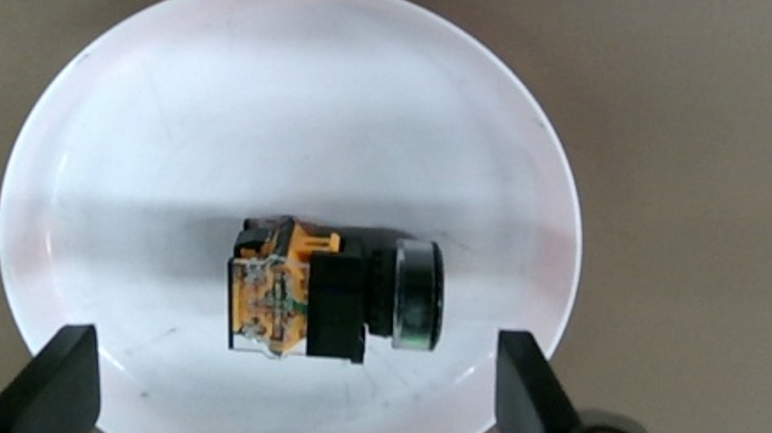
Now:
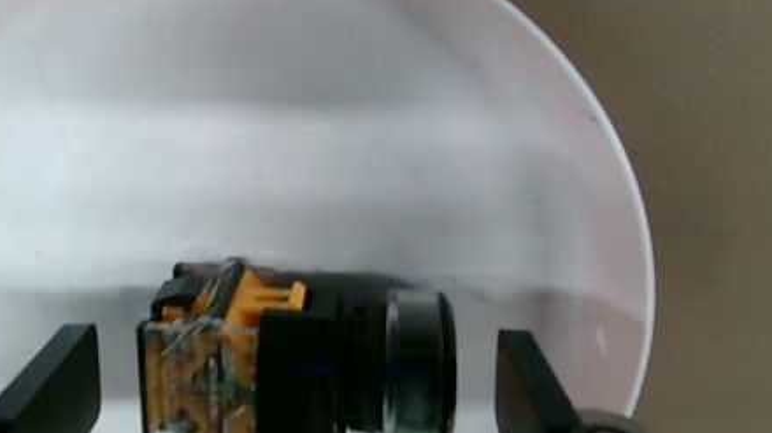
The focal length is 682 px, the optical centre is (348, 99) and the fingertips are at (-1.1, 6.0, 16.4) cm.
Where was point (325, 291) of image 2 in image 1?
[353, 240]
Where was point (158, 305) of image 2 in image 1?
[238, 247]
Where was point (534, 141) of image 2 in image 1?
[500, 135]
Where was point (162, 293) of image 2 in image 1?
[240, 239]
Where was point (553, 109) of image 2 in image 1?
[514, 116]
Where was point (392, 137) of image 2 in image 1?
[401, 132]
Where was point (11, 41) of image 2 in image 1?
[133, 63]
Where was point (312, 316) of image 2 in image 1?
[345, 256]
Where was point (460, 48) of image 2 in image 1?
[451, 72]
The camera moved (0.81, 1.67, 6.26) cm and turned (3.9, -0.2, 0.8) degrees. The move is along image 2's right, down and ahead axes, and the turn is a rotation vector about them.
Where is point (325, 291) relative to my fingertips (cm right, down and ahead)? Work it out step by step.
Match in image 1: (353, 240)
Lens distortion: small
With the camera's turn undone = (353, 240) rotated by (-3.9, 0.2, -0.8) degrees = (358, 289)
Shift in x = 358 - 325 = 33 px
Pixels from centre = 358 - 348 = 10 px
Depth = (focal length * move right - pixels from centre * move ahead) / shift = (682 * 0.81 - 10 * 6.26) / 33 = (552.42 - 62.6) / 33 = 489.82 / 33 = 14.8 cm
Right of the camera = (x - centre x) * depth / focal length = (325 - 348) * 14.8 / 682 = -0.5 cm
Down from the camera = (y - centre y) * depth / focal length = (291 - 99) * 14.8 / 682 = 4.2 cm
From the fingertips = (right, down, depth) - fingertips = (-0.5, 4.2, 14.8) - (-1.1, 6.0, 16.4) = (0.6, -1.8, -1.6) cm
Between the fingers? no
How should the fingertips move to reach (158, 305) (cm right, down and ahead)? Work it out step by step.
Match in image 1: (238, 247)
Lens distortion: small
With the camera's turn undone = (238, 247) rotated by (-3.9, 0.2, -0.8) degrees = (241, 298)
Shift in x = 241 - 158 = 83 px
Pixels from centre = 241 - 348 = -107 px
Depth = (focal length * move right - pixels from centre * move ahead) / shift = (682 * 0.81 - (-107) * 6.26) / 83 = (552.42 - (-669.82)) / 83 = 1222.24 / 83 = 14.7 cm
Right of the camera = (x - centre x) * depth / focal length = (158 - 348) * 14.7 / 682 = -4.1 cm
Down from the camera = (y - centre y) * depth / focal length = (305 - 99) * 14.7 / 682 = 4.4 cm
From the fingertips = (right, down, depth) - fingertips = (-4.1, 4.4, 14.7) - (-1.1, 6.0, 16.4) = (-3.0, -1.6, -1.7) cm
Between the fingers? maybe
